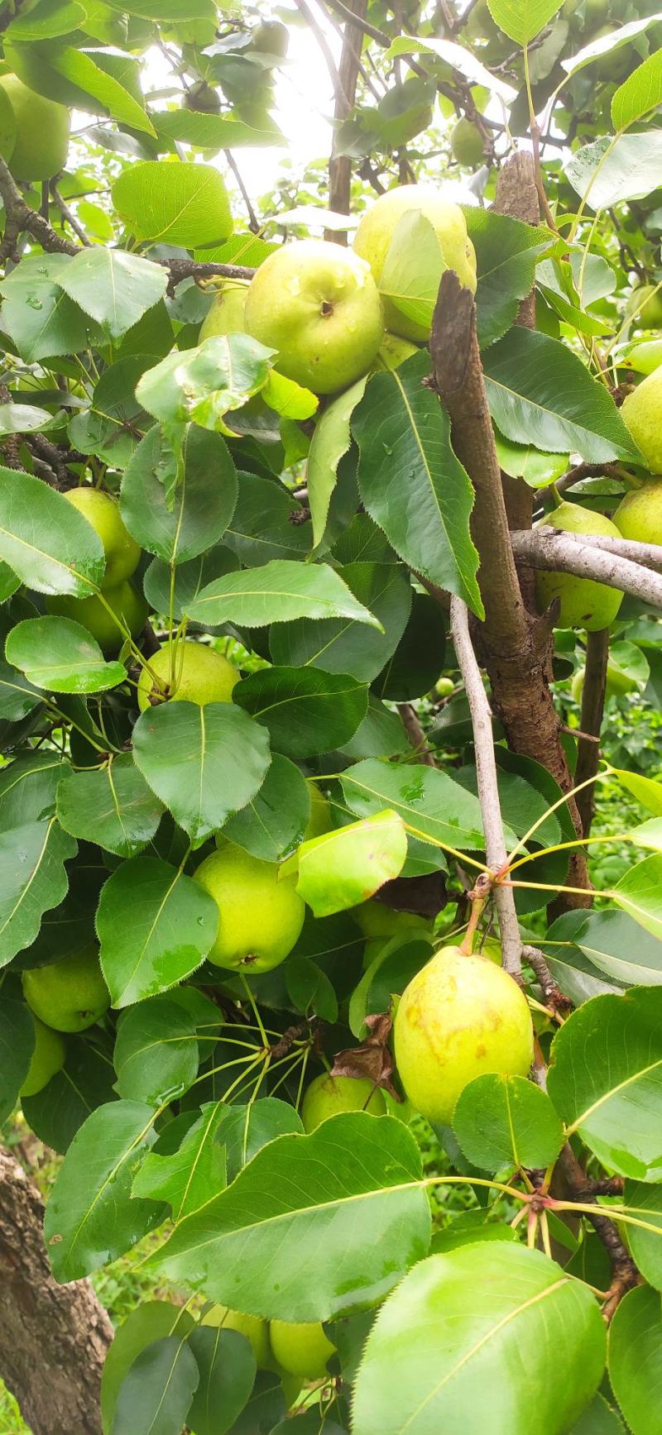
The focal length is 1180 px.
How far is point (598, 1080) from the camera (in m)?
0.45
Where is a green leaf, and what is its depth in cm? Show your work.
Location: (309, 1222)
Endpoints: (174, 1279), (418, 1173)
Size in the image = sqrt((418 - 174)**2 + (1279 - 1173)**2) = 266 px
Actual size ~ 9.6 cm
Distance = focal length * actual size / size in the image = 1180 * 9.6 / 266 = 42.6 cm
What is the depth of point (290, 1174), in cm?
42.9
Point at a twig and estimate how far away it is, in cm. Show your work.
Location: (486, 784)
Endpoints: (460, 600), (517, 976)
Size in the image = sqrt((517 - 460)**2 + (976 - 600)**2) = 380 px
Actual size ~ 16.6 cm
Distance = focal length * actual size / size in the image = 1180 * 16.6 / 380 = 51.5 cm
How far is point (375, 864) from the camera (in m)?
0.45
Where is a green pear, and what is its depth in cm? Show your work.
Location: (458, 1030)
Endpoints: (421, 1114), (491, 962)
Size in the image = sqrt((491 - 421)**2 + (1114 - 962)**2) = 167 px
Actual size ~ 6.5 cm
Distance = focal length * actual size / size in the image = 1180 * 6.5 / 167 = 45.9 cm
